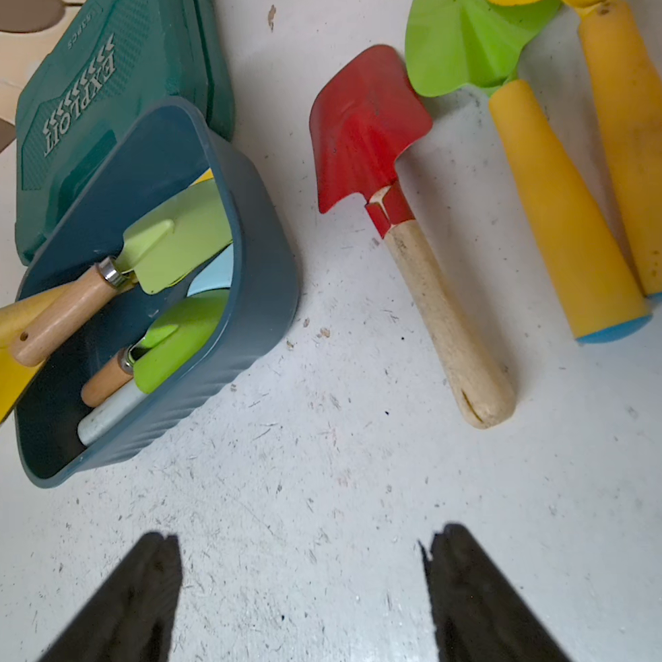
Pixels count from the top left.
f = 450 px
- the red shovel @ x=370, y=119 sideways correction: Right 3.7 centimetres.
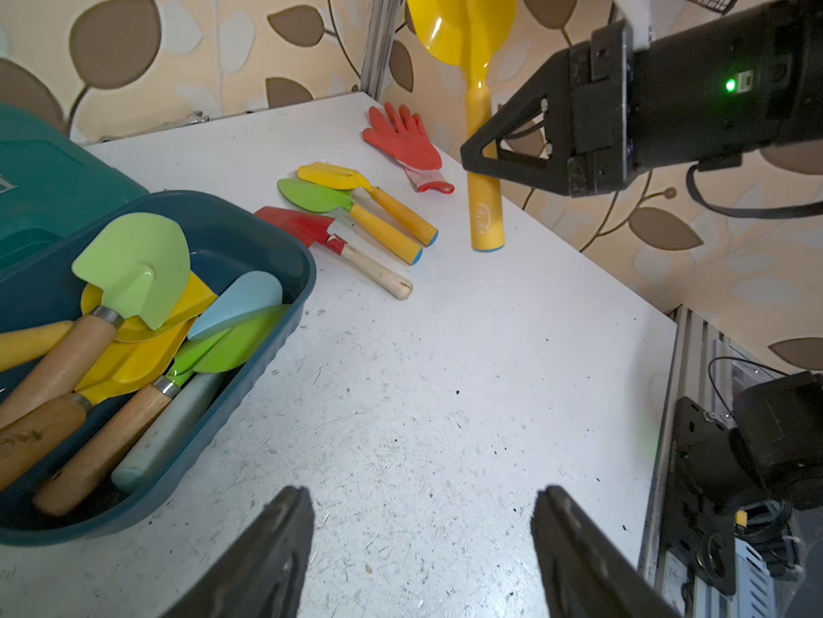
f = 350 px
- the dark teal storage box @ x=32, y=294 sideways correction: Left 27.0 centimetres.
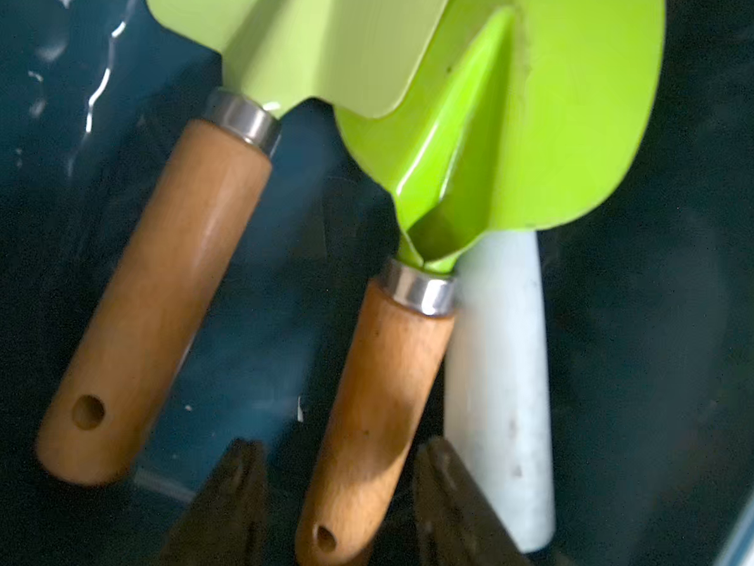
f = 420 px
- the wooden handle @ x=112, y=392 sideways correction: Left 4.7 centimetres.
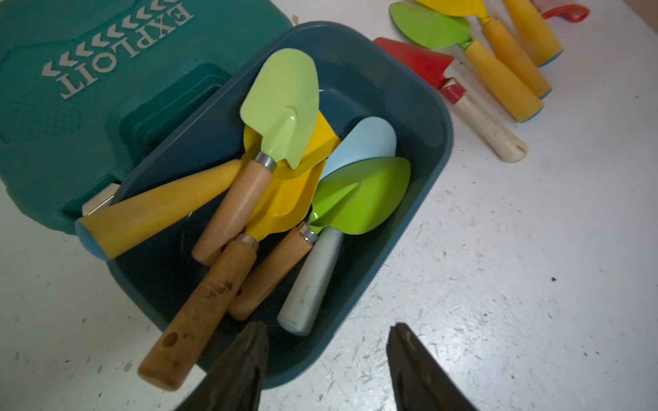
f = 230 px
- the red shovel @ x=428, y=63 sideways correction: Right 11.0 centimetres.
